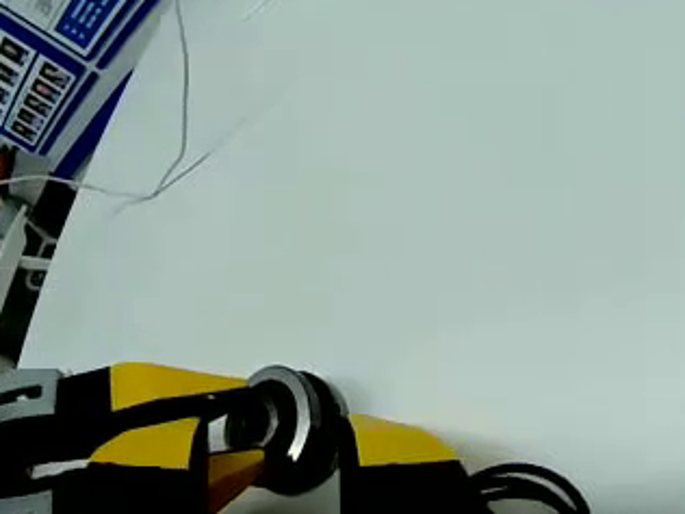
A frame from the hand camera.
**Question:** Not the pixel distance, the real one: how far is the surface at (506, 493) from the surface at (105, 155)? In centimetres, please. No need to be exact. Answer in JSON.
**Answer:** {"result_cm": 70}

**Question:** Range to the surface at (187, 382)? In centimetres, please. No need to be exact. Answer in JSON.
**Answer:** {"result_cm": 14}

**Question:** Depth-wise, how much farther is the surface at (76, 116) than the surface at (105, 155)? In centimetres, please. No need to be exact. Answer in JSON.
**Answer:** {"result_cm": 207}

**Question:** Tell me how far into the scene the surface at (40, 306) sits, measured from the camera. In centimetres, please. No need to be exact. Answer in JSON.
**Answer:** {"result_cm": 52}

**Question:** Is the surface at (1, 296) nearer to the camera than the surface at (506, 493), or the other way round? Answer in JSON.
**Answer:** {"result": "surface at (506, 493)"}

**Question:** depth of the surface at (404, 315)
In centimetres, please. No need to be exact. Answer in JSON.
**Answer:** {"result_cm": 15}

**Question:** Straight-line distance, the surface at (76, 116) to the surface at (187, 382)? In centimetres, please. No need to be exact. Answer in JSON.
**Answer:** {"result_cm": 327}

